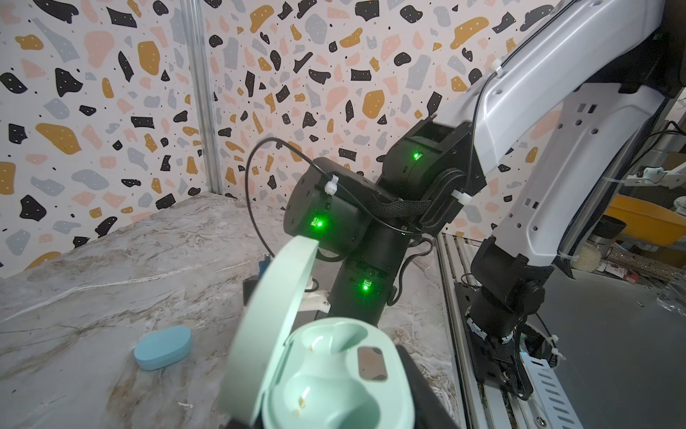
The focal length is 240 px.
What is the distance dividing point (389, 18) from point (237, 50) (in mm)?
388

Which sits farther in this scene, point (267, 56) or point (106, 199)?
point (267, 56)

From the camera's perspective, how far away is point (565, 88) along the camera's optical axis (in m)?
0.212

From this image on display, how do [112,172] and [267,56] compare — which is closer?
[112,172]

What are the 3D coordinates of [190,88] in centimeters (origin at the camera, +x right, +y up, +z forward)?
(-40.4, 34.6, 65.3)

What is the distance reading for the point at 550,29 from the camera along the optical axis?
21.0 cm

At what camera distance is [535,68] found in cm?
20.0

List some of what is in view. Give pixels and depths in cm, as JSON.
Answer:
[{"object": "open mint charging case", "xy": [326, 374], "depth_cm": 7.0}]

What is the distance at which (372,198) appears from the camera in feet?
0.676

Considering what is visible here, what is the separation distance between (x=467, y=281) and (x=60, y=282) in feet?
2.444

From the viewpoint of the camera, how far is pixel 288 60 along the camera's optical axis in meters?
0.608

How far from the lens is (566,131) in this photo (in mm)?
274

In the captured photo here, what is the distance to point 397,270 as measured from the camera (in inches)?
9.21

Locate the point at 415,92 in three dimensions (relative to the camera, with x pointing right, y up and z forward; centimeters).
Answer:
(18.0, 28.9, 56.2)

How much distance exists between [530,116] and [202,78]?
0.757 metres

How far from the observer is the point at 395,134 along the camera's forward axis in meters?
0.610

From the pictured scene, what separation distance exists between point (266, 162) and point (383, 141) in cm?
35.8

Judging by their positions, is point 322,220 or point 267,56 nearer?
point 322,220
